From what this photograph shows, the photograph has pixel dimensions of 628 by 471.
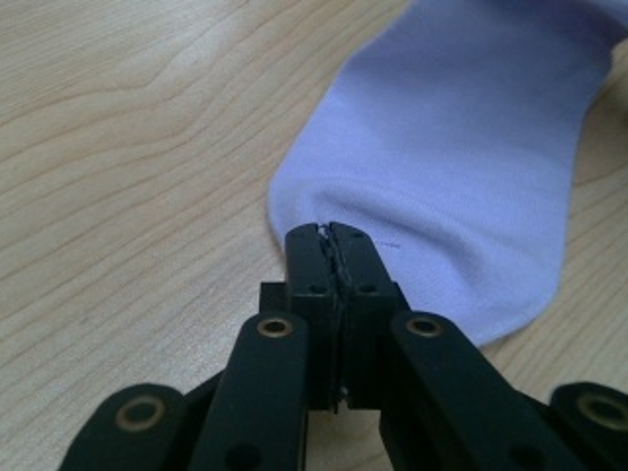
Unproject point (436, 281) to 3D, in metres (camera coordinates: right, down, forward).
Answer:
(0.028, 0.010, 0.099)

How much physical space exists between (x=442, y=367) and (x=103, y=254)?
3.56 inches

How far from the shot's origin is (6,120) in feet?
0.415

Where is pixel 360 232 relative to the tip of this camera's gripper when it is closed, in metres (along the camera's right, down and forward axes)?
(0.010, -0.008, -0.019)

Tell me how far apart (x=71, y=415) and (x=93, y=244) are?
43mm

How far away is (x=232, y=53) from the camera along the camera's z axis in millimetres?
151

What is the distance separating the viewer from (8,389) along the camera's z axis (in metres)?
0.093

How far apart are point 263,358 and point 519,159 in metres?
0.114

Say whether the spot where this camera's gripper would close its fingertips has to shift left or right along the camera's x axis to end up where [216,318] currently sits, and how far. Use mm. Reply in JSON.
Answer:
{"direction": "left", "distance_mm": 25}

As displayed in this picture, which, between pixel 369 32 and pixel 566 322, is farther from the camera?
pixel 369 32

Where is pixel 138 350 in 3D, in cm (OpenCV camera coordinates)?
(-4.3, 2.8, 10.1)

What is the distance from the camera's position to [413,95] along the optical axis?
0.465ft

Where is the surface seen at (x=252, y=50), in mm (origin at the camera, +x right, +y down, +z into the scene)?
(-23, -67, 153)

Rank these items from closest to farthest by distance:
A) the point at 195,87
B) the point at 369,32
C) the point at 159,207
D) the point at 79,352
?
the point at 79,352, the point at 159,207, the point at 195,87, the point at 369,32

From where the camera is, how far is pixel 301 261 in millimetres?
85

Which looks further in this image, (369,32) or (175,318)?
(369,32)

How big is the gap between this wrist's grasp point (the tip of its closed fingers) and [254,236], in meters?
0.019

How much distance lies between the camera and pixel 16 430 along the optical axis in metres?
0.089

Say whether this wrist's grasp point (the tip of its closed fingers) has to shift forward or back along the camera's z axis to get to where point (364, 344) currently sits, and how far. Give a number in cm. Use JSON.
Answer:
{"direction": "back", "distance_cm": 3.9}

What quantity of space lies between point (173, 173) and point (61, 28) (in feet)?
0.261

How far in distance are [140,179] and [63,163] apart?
2.4 centimetres

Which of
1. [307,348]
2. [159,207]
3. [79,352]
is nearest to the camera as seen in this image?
[307,348]

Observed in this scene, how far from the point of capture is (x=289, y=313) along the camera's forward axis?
0.243 feet

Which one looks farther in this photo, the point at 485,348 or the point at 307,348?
the point at 485,348

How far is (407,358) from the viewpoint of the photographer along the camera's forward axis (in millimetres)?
65

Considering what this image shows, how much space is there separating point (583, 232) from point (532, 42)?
7.5 centimetres

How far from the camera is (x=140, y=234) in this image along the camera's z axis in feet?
0.376
